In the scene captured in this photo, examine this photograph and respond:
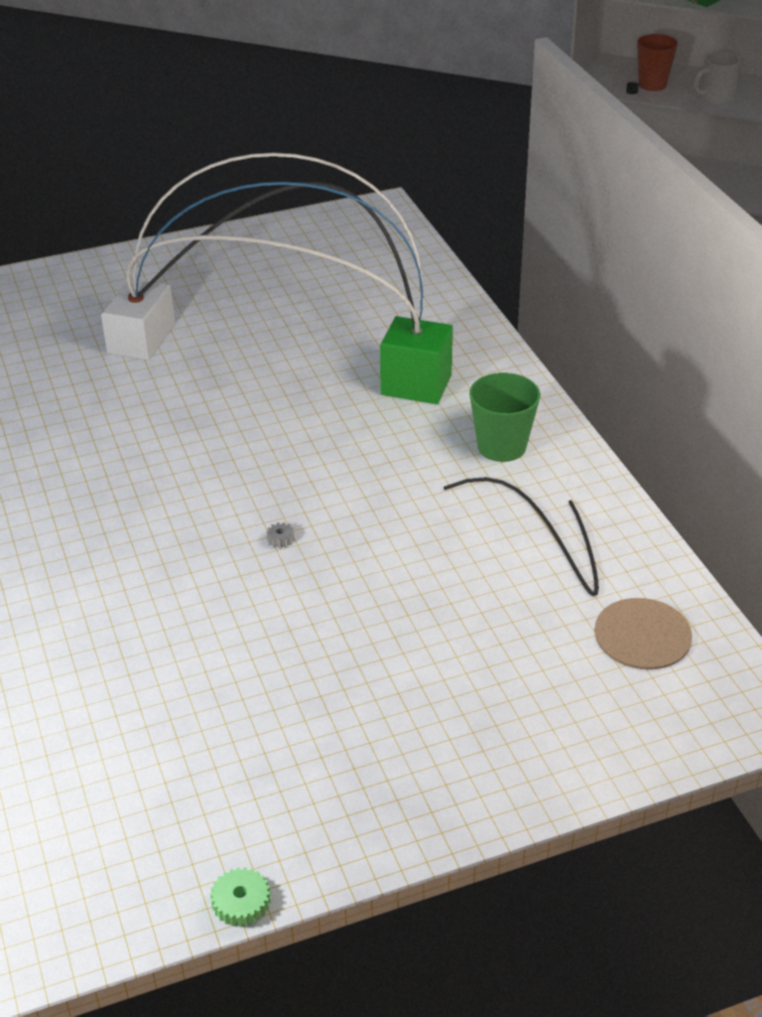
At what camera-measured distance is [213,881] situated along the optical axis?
1.332 metres

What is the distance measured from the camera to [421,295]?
71.27 inches

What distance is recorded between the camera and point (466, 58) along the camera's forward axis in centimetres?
413.0

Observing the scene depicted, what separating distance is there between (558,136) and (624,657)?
3.342ft

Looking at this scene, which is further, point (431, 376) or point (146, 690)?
point (431, 376)

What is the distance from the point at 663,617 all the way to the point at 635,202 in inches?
28.93

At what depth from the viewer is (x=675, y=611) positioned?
5.184 feet

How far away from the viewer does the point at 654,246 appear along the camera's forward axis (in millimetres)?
2040

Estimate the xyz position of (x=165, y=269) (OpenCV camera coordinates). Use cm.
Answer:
(-28.1, -31.1, 190.9)

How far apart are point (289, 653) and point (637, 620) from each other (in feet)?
1.229

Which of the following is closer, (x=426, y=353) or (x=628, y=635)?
(x=628, y=635)

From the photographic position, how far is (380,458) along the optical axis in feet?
5.874

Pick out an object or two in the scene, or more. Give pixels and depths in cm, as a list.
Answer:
- coaster [643, 634]: 155.5 cm
- cup [503, 428]: 173.7 cm

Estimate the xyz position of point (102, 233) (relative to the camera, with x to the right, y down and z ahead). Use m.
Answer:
(-0.670, -0.660, 3.524)

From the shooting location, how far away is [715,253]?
1.889m

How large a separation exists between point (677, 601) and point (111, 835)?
651 mm

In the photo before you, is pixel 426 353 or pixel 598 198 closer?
pixel 426 353

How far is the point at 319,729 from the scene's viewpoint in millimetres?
1466
